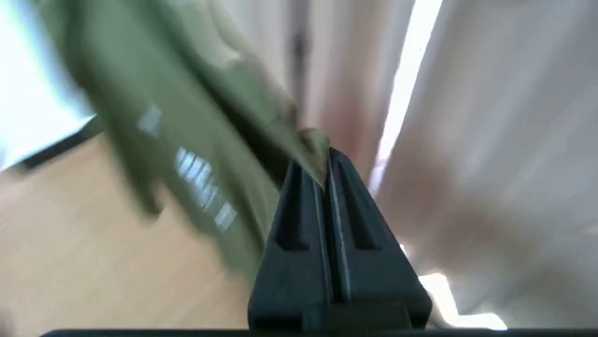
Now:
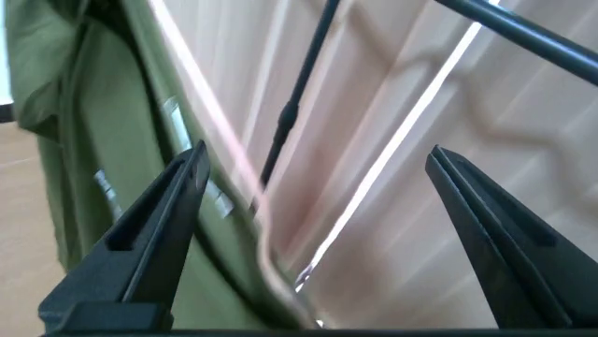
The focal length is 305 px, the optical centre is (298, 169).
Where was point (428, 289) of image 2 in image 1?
[494, 181]
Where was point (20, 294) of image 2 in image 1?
[135, 280]
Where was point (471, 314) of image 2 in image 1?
[548, 192]
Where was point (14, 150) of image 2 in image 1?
[91, 171]
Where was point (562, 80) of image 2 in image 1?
out of view
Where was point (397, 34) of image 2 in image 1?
out of view
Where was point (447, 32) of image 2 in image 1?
out of view
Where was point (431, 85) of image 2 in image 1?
out of view
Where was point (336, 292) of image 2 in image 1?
[403, 214]
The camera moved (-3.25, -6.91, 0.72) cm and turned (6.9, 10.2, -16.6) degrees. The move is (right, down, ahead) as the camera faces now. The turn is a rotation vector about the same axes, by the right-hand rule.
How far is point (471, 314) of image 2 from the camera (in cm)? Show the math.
Match in image 1: (548, 192)
Lens distortion: small
Without the rotation = (548, 192) rotated by (-6.9, -10.2, 16.6) degrees = (454, 282)
Shift in y = 282 - 314 = -32 px
Pixels from centre = 282 - 169 = 113 px
Depth = (focal length × move down - pixels from centre × move ahead) / shift = (305 × (-6.91) - 113 × 0.72) / (-32) = (-2107.55 - 81.36) / (-32) = -2188.91 / (-32) = 68.4 cm
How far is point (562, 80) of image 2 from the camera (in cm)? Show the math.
Match in image 1: out of view, so can't triangulate
Depth by eye ≈ 41.9 cm
